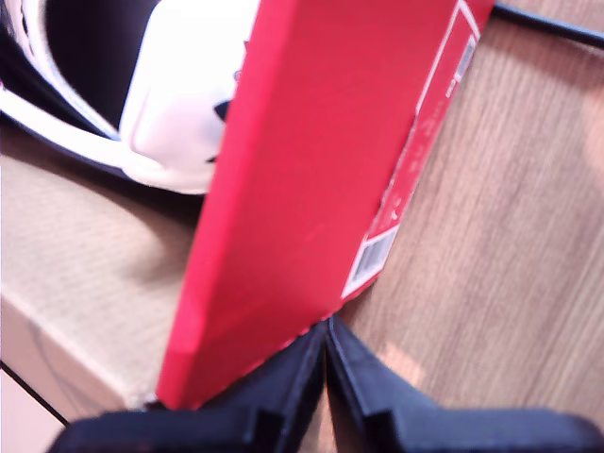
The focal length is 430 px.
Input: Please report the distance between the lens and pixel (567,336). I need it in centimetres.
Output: ~14.9 centimetres
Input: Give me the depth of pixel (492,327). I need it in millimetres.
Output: ~161 millimetres
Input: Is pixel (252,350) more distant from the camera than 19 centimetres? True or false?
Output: false
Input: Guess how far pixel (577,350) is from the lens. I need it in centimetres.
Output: ~14.8 centimetres
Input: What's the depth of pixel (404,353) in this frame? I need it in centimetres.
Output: ~17.8 centimetres
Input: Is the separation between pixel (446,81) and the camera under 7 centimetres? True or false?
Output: false
